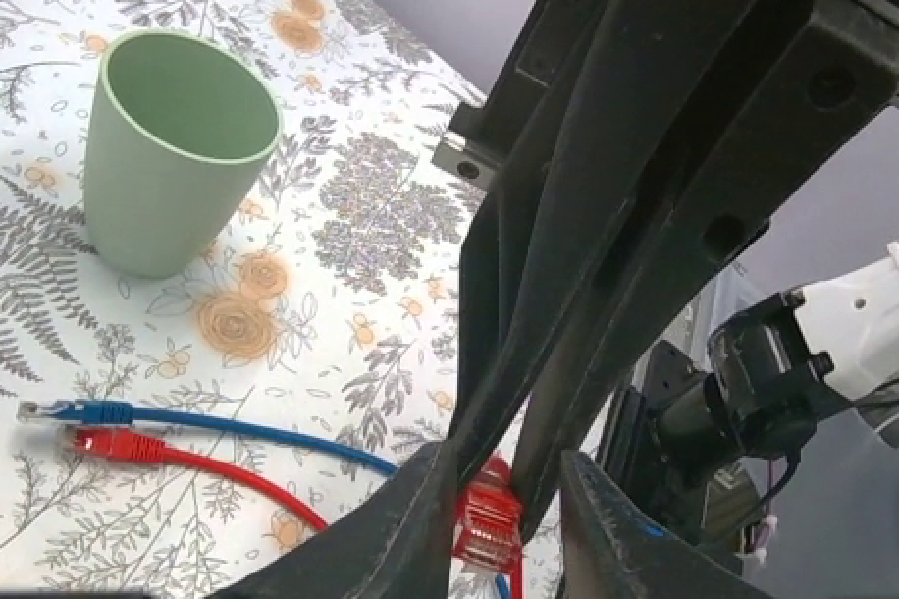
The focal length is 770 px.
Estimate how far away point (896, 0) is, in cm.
14.4
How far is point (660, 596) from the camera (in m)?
0.077
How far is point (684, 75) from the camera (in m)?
0.137
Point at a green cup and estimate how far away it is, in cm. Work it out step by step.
Location: (185, 122)
Edges: (158, 277), (201, 39)
Size in pixels = √((201 − 158)² + (277 − 39)²) = 242 px
Real size ≈ 11.8 cm
Depth = focal length × real size ÷ size in pixels = 770 × 11.8 ÷ 242 = 37.5 cm
